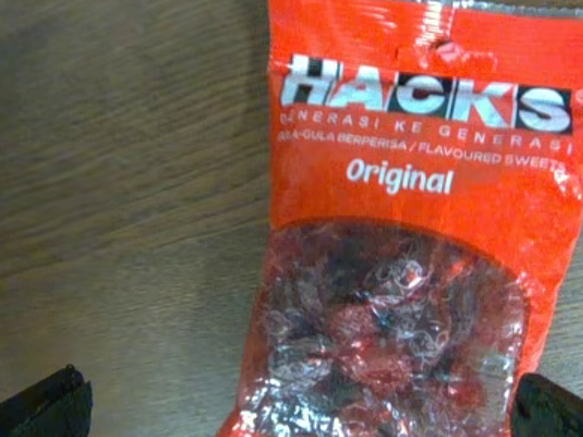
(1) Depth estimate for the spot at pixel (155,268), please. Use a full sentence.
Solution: The distance between the camera and the spot at pixel (155,268) comes out to 0.198m.
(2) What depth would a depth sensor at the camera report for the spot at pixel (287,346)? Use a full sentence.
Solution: The spot at pixel (287,346) has a depth from the camera of 0.154m.
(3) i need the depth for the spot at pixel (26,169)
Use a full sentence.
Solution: The image puts the spot at pixel (26,169) at a depth of 0.209m.
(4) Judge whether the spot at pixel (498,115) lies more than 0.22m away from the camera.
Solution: No
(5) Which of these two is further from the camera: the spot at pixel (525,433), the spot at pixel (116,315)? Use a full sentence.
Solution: Of the two, the spot at pixel (525,433) and the spot at pixel (116,315), the farther is the spot at pixel (116,315).
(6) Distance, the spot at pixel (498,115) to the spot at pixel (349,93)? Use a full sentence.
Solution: The distance of the spot at pixel (498,115) from the spot at pixel (349,93) is about 0.044m.
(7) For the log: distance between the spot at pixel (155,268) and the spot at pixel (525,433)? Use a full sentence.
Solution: The spot at pixel (525,433) lies at a distance from the spot at pixel (155,268) of about 0.148m.
